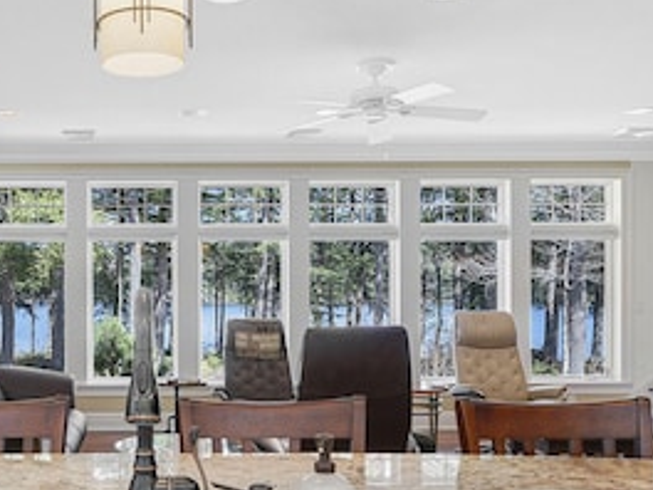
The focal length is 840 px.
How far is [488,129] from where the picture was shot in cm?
733

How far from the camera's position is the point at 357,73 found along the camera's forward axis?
520 centimetres

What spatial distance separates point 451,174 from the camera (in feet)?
26.1

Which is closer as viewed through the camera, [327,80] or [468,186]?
[327,80]

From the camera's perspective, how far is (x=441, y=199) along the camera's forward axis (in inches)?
316

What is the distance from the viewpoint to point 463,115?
17.4 feet

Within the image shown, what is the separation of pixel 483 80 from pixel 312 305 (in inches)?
113

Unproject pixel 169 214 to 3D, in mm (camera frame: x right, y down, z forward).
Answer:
(-1430, -281, 7482)

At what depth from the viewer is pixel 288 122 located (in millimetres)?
6558

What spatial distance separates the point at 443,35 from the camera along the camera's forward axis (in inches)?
177

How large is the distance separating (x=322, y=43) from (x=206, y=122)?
2.12 meters

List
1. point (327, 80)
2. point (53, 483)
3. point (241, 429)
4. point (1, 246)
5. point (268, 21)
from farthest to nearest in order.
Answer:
point (1, 246)
point (327, 80)
point (268, 21)
point (241, 429)
point (53, 483)

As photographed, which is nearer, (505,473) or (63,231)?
(505,473)

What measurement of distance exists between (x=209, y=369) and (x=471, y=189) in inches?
115

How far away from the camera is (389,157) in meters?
7.72

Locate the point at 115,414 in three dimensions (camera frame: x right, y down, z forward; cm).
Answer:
(-189, 152, 724)

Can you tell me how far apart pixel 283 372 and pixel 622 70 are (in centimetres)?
273

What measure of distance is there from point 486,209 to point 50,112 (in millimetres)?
4150

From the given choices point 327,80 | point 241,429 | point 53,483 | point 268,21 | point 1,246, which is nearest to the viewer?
point 53,483

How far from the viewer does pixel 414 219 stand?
788 centimetres

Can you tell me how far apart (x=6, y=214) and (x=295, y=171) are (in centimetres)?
266

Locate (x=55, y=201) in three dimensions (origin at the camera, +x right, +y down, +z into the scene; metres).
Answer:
(-2.46, -0.40, 7.32)
